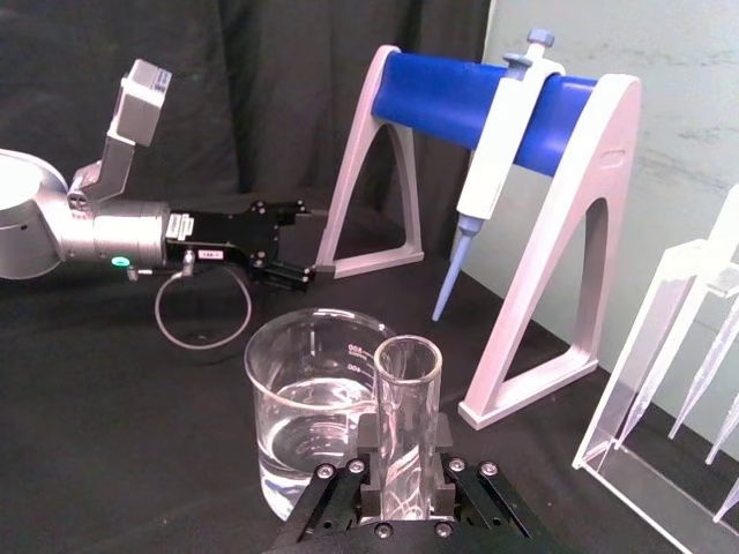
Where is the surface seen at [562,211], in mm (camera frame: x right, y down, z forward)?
(134, -46, 312)

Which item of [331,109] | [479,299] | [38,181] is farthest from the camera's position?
[331,109]

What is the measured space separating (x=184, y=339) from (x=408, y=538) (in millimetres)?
411

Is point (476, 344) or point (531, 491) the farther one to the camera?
point (476, 344)

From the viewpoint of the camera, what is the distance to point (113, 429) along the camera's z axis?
35.7cm

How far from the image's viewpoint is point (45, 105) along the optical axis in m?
0.672

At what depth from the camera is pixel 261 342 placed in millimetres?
284

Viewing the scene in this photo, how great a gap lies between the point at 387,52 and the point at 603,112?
0.280 m

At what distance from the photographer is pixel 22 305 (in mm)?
490

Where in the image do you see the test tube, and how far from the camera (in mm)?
[407, 404], 120 mm

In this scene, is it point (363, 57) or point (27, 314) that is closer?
point (27, 314)

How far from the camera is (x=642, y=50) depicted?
25.41 inches

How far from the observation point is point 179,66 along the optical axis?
28.17 inches

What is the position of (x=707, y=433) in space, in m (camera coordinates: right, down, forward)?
(0.512, 0.235, 0.680)

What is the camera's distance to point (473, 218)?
0.362m

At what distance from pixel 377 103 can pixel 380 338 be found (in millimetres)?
311

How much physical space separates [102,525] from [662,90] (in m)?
0.802

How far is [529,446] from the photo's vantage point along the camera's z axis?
1.226 ft
